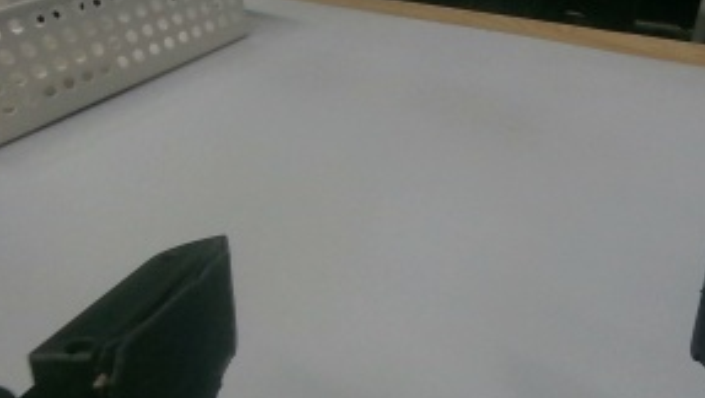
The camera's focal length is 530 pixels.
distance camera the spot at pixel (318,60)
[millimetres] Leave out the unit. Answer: 467
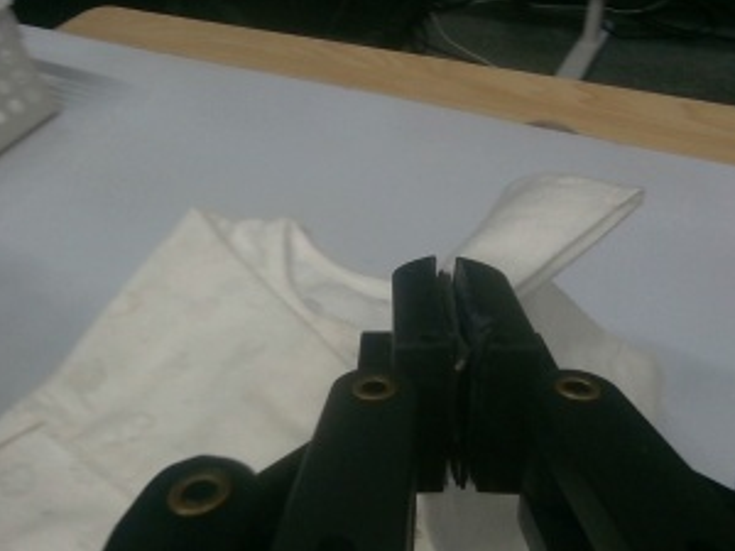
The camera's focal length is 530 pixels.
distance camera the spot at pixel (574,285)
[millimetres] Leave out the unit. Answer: 261
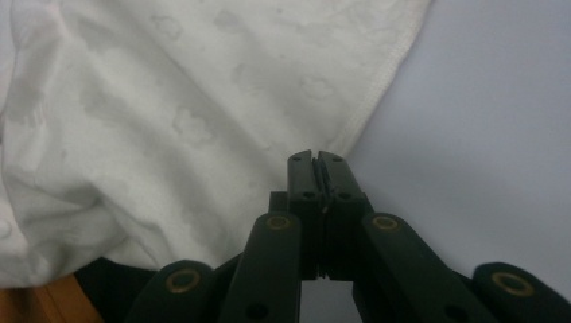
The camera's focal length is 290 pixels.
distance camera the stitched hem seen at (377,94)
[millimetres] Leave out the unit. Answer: 123
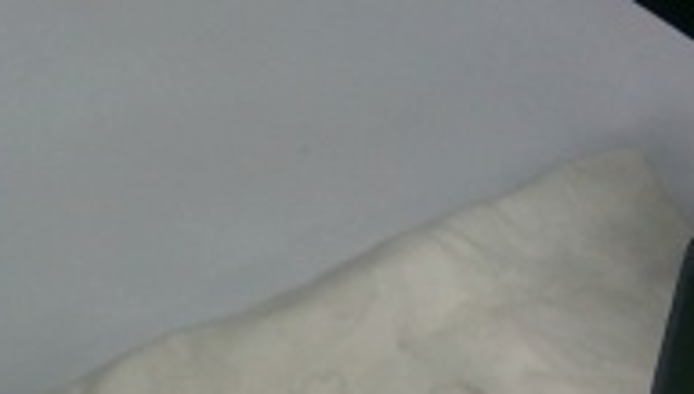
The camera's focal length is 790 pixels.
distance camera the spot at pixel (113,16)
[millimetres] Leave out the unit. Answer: 322
